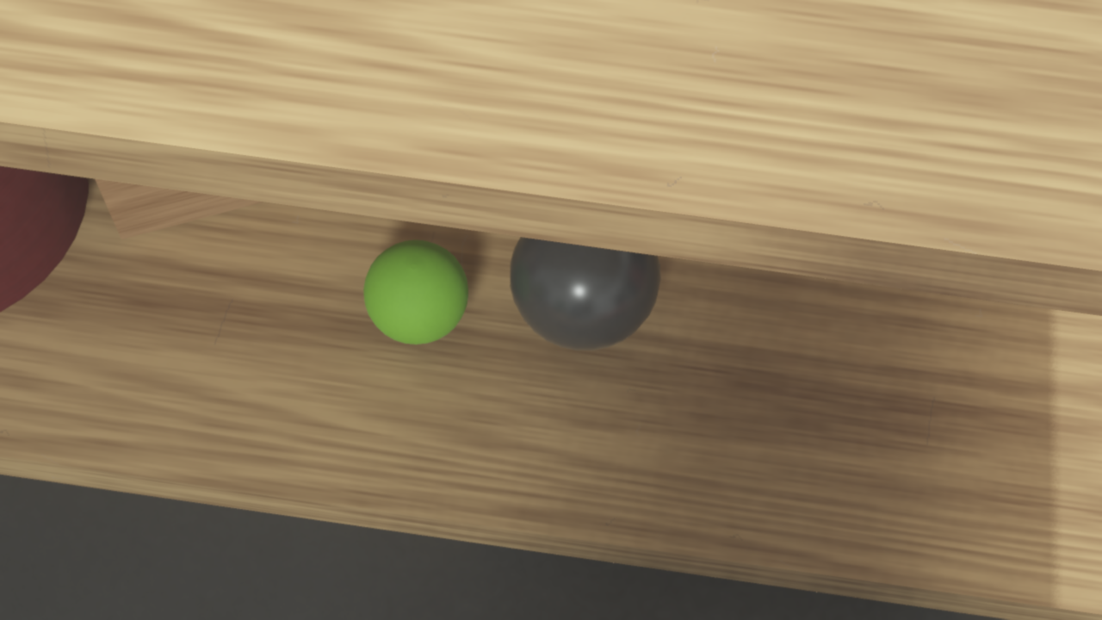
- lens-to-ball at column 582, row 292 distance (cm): 39.0
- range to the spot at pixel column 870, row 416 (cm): 41.5
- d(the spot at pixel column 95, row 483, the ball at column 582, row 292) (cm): 14.0
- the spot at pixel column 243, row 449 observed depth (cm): 40.5
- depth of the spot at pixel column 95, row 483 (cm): 41.1
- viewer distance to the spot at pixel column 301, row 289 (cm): 42.7
